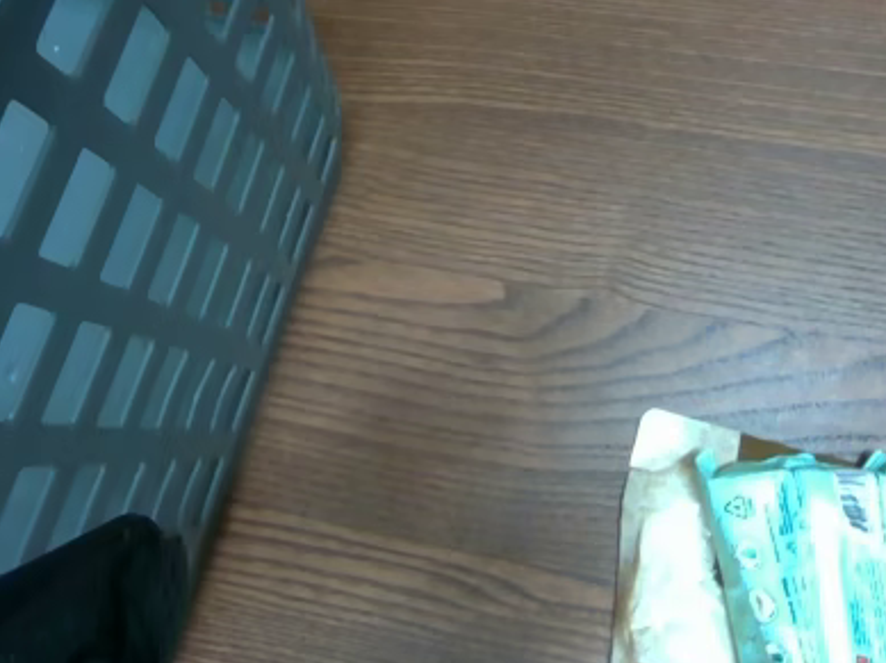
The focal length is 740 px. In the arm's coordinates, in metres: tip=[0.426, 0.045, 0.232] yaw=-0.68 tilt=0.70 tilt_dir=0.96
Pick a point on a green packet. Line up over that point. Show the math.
Green packet: pixel (805, 513)
Spot straight below the gripper: (556, 507)
Error right in the picture ≈ 0.097 m
Error up in the picture ≈ -0.001 m
Picture right, in the arm's axes = (cos(yaw), sin(yaw)) = (cos(-0.68), sin(-0.68)) = (0.778, -0.629)
Picture up, in the arm's axes = (-sin(yaw), cos(yaw)) = (0.629, 0.778)
Move = error right · picture right + error up · picture up = 0.097 · (0.778, -0.629) + (-0.001) · (0.629, 0.778) = (0.075, -0.062) m
Target = tip + move = (0.426, 0.045) + (0.075, -0.062) = (0.501, -0.017) m
Distance to move = √(0.075² + (-0.062)²) = 0.097 m
Lined up before moving (within 0.02 m)? 0.097 ≥ 0.02, so no
